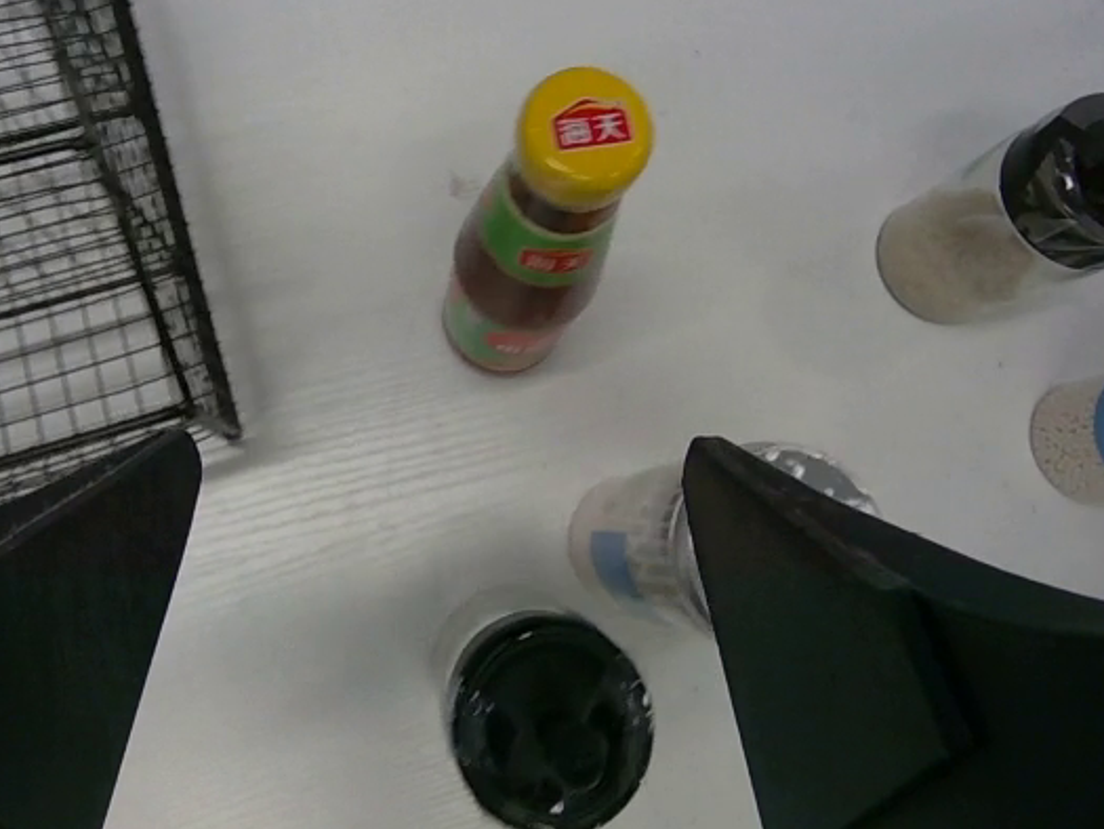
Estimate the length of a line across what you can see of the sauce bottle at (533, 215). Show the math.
Real size ≈ 3.8 cm
Edges: (483, 194), (607, 247)
Size in pixels = √((607 - 483)² + (247 - 194)²) = 135 px
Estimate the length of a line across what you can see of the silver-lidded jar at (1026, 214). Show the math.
Real size ≈ 5.9 cm
Edges: (995, 148), (1059, 283)
Size in pixels = √((1059 - 995)² + (283 - 148)²) = 149 px
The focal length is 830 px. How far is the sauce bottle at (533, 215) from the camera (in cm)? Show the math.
Distance = focal length × real size / size in pixels = 830 × 3.8 / 135 = 23.4 cm
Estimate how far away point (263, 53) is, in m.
0.39
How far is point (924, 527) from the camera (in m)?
0.37
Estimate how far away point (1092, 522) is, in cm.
37.9
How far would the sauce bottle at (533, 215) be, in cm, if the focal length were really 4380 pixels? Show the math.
Distance = focal length × real size / size in pixels = 4380 × 3.8 / 135 = 123.3 cm
